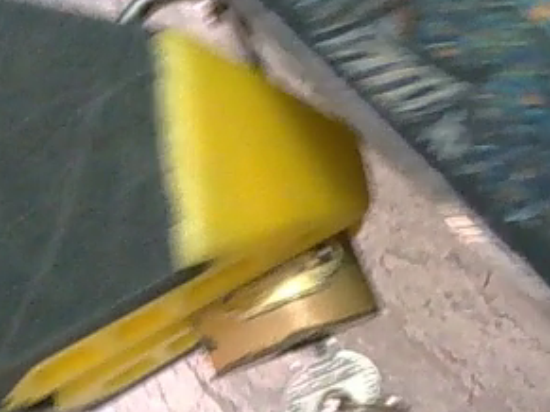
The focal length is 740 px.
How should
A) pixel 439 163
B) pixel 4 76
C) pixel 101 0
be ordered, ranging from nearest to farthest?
1. pixel 439 163
2. pixel 4 76
3. pixel 101 0

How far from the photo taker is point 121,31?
4.22 inches

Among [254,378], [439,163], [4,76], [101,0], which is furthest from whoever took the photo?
[101,0]

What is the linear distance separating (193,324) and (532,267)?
6.0cm

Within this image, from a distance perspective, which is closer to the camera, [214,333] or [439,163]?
[439,163]

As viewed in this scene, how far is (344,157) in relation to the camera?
120mm

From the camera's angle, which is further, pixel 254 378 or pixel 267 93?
pixel 254 378

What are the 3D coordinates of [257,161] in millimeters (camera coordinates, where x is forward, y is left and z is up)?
(108, 2, 6)

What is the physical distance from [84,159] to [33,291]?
0.02m

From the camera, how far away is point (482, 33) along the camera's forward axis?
3.24 inches

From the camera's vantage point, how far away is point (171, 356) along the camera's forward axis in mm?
137

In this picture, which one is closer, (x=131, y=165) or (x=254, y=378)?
(x=131, y=165)

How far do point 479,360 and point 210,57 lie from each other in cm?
9.5

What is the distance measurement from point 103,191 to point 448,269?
9.5 centimetres

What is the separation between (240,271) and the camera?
110 millimetres

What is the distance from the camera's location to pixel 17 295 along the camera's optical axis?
9.6 cm

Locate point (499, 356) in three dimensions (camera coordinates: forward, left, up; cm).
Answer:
(15.9, -5.0, -3.4)

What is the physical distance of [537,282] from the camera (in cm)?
7.8

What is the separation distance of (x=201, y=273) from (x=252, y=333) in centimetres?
2.1

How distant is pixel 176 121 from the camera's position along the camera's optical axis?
0.10 metres

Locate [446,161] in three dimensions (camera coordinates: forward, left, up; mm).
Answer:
(84, -20, 5)

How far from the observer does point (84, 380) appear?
12.5cm

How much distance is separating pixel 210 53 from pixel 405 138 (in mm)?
36
